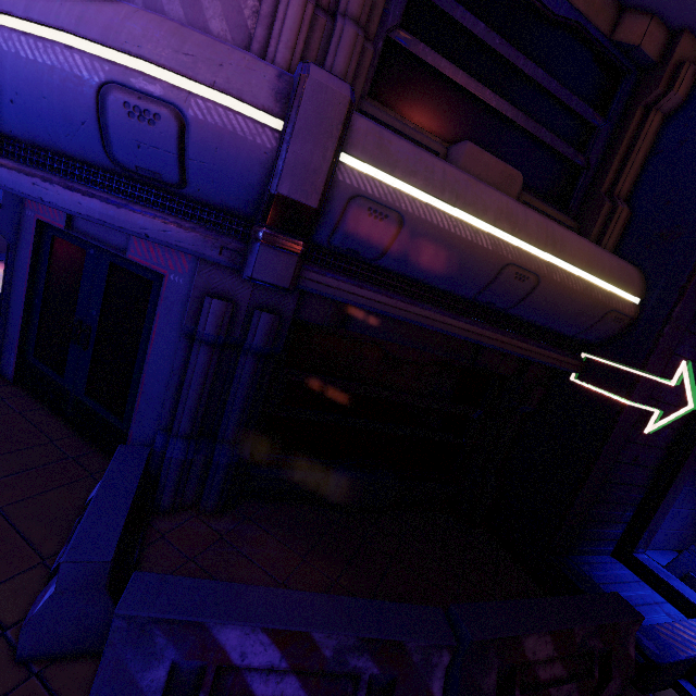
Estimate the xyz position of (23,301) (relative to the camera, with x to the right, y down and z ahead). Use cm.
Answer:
(-492, -70, 527)

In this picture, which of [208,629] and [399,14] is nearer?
[208,629]

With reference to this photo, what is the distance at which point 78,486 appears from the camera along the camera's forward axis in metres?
4.06

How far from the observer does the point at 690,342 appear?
5023mm

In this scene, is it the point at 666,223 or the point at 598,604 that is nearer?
the point at 598,604

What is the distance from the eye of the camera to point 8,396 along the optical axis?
5191 mm

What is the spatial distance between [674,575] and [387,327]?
21.9 ft

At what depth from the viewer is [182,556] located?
3.65 m

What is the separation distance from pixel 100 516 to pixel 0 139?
355 centimetres

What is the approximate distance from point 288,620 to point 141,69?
13.5ft

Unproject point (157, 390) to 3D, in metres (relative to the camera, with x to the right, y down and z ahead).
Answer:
(-2.26, 0.51, 4.11)

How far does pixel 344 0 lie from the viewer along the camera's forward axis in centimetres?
332

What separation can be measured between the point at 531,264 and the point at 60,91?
4.50 meters

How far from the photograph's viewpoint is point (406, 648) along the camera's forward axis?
2.64 m

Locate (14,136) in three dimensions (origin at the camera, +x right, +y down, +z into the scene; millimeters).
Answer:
(-2945, -1869, 3074)

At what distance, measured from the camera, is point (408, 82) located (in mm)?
4121

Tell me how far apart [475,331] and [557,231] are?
4.80 ft

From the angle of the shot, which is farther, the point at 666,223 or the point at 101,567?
the point at 666,223

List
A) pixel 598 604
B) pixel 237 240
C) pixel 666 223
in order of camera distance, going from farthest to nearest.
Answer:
pixel 666 223 > pixel 598 604 > pixel 237 240

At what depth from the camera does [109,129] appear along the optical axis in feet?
8.74

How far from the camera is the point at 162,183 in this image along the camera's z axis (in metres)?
2.96

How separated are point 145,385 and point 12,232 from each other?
3.53 m

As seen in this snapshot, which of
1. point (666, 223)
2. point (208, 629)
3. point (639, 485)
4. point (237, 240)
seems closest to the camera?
point (208, 629)
